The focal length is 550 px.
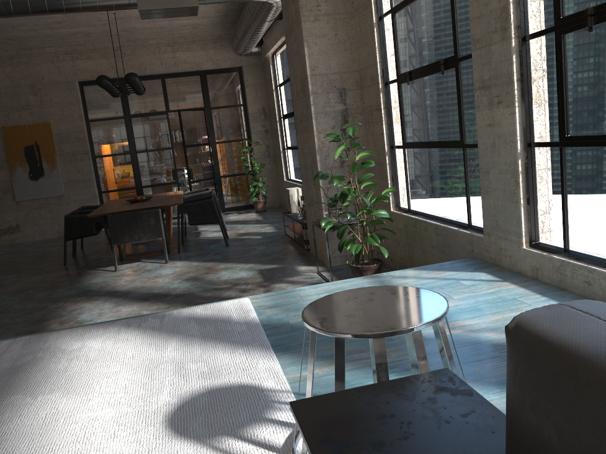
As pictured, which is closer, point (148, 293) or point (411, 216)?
point (411, 216)

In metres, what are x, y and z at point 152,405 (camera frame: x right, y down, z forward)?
(-0.62, 0.73, 2.26)

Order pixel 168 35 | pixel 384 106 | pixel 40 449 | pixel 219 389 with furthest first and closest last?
pixel 168 35, pixel 384 106, pixel 219 389, pixel 40 449

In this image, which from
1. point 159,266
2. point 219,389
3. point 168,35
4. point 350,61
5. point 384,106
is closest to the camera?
point 219,389

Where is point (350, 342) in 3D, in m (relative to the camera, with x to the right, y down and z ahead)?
(0.23, 0.57, 2.70)

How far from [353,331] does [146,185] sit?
11.1 m

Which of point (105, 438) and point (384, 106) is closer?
point (105, 438)

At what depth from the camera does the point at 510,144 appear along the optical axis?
11.2 ft

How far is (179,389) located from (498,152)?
2.46 m

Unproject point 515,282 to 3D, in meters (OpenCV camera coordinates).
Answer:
(1.29, 0.34, 3.34)

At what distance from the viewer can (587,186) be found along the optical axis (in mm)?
2916

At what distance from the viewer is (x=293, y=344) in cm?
276

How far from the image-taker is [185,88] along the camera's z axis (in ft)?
38.9

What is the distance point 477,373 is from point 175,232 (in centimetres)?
855

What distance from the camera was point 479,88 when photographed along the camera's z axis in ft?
12.0

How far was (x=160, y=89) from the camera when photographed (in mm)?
11744

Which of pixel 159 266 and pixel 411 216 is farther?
pixel 159 266

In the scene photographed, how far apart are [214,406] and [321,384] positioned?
0.44 metres

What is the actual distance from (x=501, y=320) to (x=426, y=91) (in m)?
2.45

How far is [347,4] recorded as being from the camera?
5821 millimetres

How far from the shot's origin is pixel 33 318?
5517 millimetres

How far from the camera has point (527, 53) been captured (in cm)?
324

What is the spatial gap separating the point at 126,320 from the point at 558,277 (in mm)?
2615
